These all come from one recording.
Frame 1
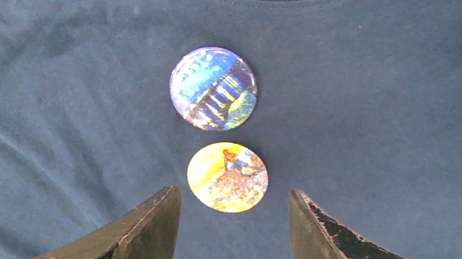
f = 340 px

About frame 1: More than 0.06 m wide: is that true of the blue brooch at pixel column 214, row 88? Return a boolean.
False

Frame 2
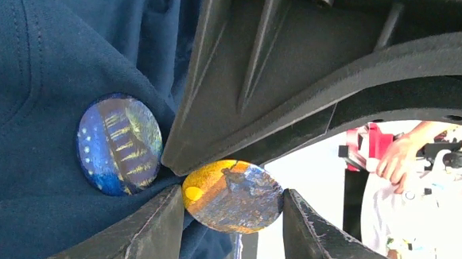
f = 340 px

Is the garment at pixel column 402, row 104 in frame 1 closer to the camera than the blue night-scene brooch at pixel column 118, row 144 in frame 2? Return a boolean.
False

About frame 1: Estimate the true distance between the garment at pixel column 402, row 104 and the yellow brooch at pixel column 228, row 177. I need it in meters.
0.097

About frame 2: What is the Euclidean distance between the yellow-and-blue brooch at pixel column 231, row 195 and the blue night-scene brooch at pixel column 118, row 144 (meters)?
0.050

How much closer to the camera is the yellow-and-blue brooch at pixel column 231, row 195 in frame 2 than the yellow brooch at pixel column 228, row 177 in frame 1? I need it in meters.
0.044

